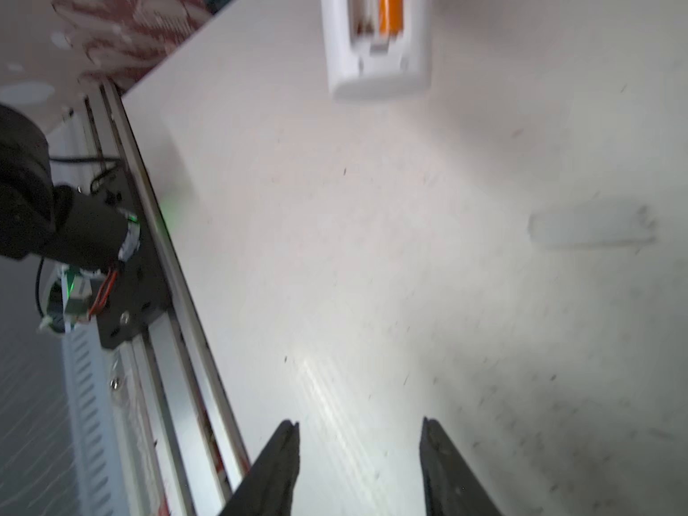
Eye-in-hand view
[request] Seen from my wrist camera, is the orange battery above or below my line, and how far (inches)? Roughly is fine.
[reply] Up by 5 inches
